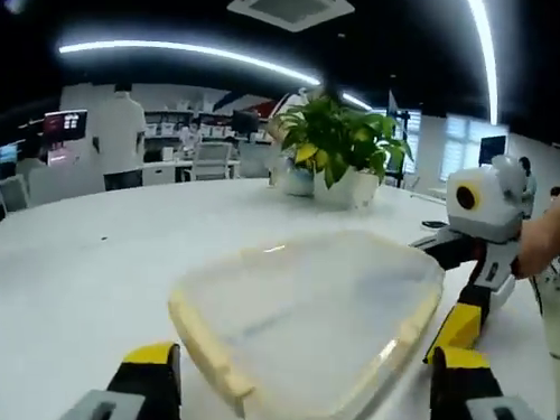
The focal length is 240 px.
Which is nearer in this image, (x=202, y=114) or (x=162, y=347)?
(x=162, y=347)

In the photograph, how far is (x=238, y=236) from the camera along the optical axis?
0.38 m

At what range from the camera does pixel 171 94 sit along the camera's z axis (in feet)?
14.80

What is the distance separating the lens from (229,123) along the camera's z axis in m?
5.47

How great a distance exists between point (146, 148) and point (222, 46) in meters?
2.60

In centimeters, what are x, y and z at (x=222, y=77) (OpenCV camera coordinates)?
(-141.0, -309.4, 480.5)

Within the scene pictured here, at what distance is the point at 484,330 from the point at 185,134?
4740 millimetres

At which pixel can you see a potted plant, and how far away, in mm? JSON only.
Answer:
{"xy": [339, 151], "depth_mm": 589}

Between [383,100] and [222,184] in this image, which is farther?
[383,100]

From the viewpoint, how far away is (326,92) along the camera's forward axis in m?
1.52

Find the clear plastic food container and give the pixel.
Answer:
(306, 319)

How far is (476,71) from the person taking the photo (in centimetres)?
249.1

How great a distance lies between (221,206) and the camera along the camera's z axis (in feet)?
1.92

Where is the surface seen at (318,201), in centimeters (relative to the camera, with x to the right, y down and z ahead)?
(11.6, -2.8, 71.4)

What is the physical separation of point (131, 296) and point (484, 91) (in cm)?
551.2

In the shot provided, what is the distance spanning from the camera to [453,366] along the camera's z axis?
6.1 centimetres

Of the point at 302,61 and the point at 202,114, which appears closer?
the point at 302,61

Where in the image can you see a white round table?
[55, 286]

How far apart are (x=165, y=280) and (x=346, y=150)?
52.1 centimetres

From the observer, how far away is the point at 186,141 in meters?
4.09
